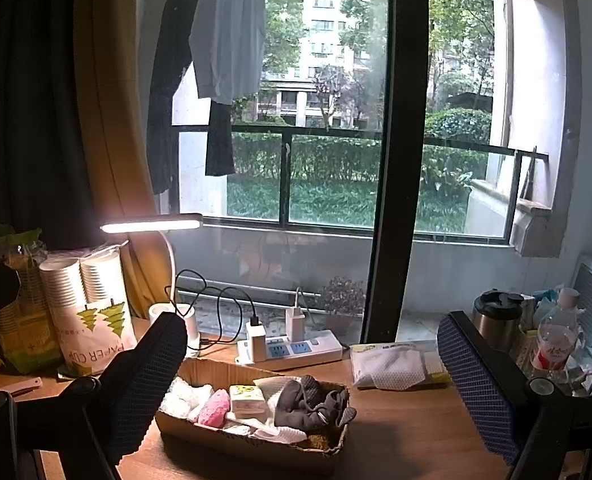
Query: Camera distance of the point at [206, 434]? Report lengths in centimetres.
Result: 39.4
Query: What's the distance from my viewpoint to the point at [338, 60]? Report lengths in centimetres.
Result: 64.2
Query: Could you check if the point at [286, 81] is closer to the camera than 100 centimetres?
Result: yes
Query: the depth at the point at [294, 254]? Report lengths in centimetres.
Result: 79.0
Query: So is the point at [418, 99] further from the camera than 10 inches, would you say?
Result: yes
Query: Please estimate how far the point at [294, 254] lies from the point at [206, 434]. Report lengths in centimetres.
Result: 46.9
